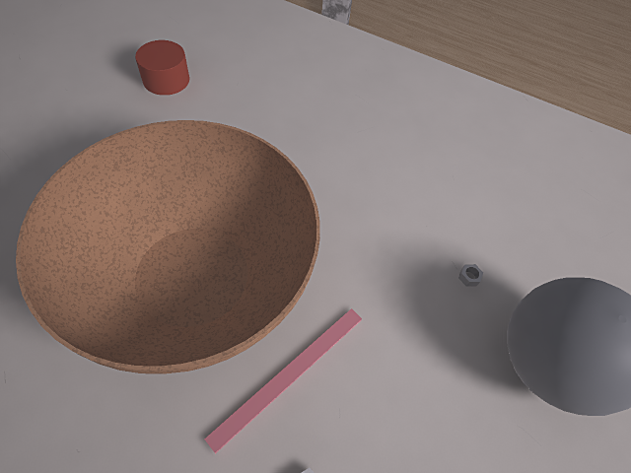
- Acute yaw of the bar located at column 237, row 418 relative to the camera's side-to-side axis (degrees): 43
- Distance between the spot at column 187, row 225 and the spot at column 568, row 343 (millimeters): 230
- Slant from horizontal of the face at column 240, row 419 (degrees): 0
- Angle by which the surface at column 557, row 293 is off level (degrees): 50
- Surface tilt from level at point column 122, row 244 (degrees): 41
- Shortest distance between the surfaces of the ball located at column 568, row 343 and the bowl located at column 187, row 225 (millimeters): 113
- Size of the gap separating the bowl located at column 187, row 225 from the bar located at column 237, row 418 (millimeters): 31
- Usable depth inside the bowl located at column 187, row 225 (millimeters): 58
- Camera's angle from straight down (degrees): 32
